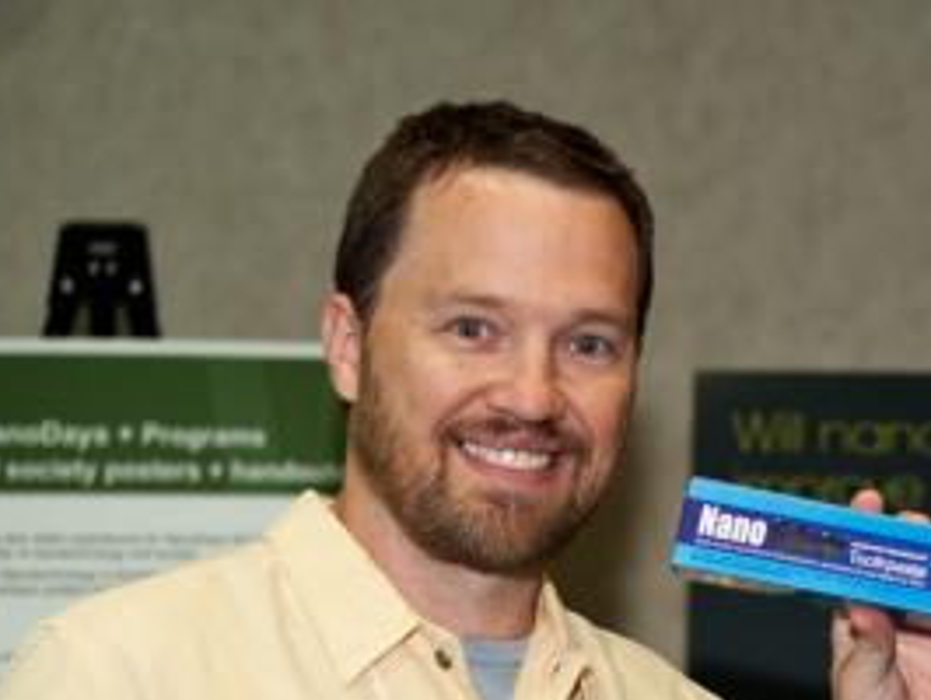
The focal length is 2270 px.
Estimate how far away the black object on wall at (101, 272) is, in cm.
333.8
